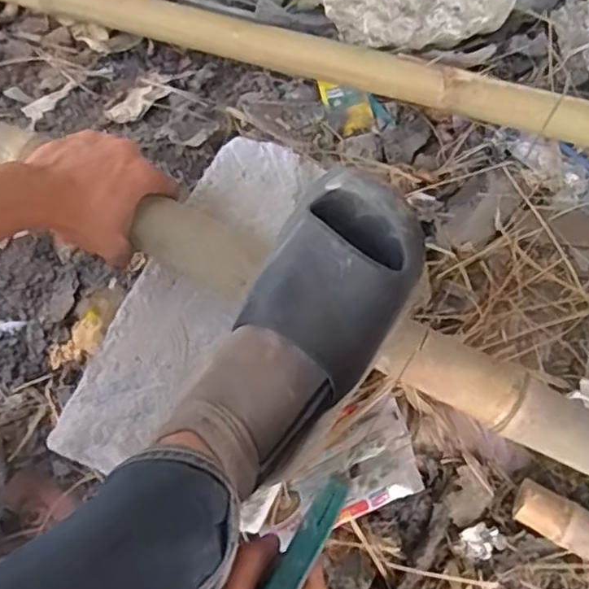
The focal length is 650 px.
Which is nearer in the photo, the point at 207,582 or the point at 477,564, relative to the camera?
the point at 207,582

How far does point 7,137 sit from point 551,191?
1.920 ft

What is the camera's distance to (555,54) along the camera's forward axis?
2.578ft

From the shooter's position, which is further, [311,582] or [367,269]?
[367,269]

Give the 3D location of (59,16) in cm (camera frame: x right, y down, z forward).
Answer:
(-29.5, -35.2, 83.3)

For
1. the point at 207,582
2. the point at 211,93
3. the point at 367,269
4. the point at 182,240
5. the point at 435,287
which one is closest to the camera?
the point at 207,582

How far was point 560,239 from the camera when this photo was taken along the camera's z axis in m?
0.731

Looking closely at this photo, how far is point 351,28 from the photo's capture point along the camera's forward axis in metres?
0.793

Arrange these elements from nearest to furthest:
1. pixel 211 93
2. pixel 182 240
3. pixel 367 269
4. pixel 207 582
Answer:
pixel 207 582 < pixel 367 269 < pixel 182 240 < pixel 211 93

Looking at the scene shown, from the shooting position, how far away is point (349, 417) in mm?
646

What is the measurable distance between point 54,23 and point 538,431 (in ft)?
2.473

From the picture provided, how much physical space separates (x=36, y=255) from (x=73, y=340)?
0.369 ft

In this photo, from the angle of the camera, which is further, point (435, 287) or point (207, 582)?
point (435, 287)

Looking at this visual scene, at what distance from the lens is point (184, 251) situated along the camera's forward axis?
0.592 metres

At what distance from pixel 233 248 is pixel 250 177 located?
8.4 centimetres

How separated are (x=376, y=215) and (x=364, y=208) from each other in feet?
0.037

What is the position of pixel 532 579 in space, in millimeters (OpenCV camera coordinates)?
(221, 264, 592)

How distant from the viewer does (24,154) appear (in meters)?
0.556

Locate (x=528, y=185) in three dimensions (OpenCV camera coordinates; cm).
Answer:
(28.1, -13.0, 75.0)

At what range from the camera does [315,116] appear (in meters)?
0.798

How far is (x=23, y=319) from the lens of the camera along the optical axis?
71.0 cm

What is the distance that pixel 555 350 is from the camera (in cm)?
65.9

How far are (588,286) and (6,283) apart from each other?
0.641 meters
